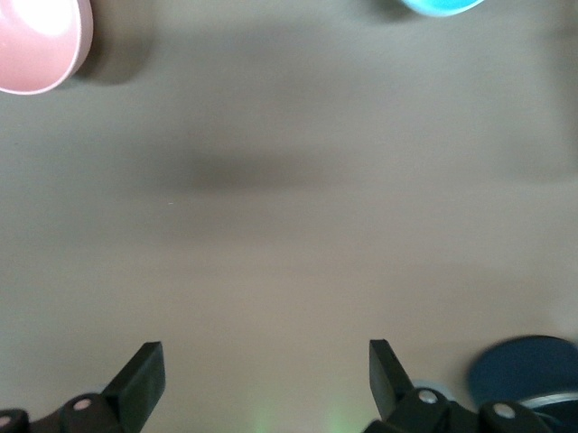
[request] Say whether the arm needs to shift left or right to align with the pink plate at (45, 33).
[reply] left
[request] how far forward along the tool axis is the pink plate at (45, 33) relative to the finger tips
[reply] approximately 18.8 centimeters
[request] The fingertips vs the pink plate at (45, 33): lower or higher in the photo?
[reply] lower
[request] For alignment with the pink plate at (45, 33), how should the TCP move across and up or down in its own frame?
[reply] 21.7 centimeters to the left and 21.2 centimeters up
